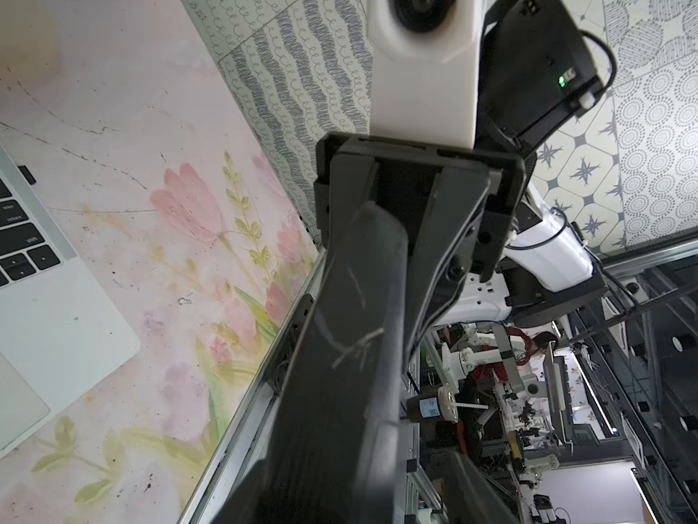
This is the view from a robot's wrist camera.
In the tool frame, the wireless mouse receiver near <26, 174> is offset from the fingertips by 27.8 cm to the left, 4.1 cm up and 22.6 cm forward.
Along the gripper's pointing direction, the laptop near <60, 318> lies ahead of the fingertips by 16.9 cm.
Relative to the end effector, the laptop near <60, 318> falls on the left.
